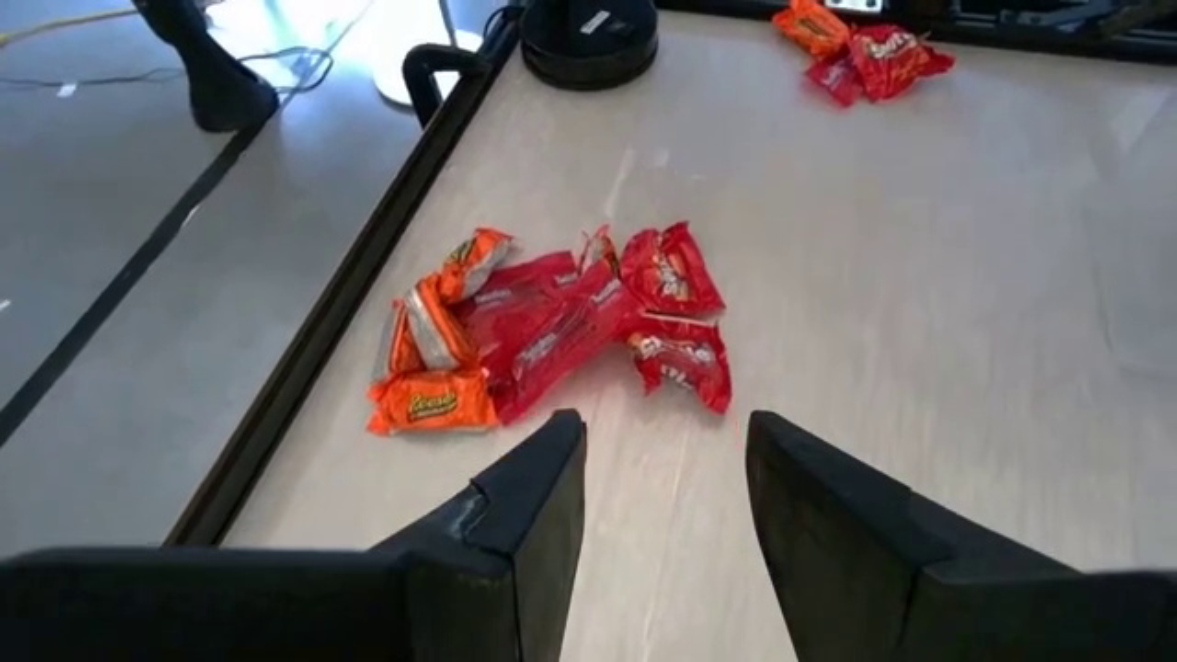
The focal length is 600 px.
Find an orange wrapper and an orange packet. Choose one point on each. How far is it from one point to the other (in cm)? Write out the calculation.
Orange wrapper: at (468, 267), depth ≈ 40.3 cm
Orange packet: at (434, 401), depth ≈ 36.2 cm
Difference across the image ≈ 8.7 cm
Depth difference = 40.3 − 36.2 = 4.1 cm
Total distance = √(difference across the image² + depth difference²) = √(8.7² + 4.1²) = 9.6 cm
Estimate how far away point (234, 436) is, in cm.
36.1
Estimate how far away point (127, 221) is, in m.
1.771
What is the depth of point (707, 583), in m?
0.316
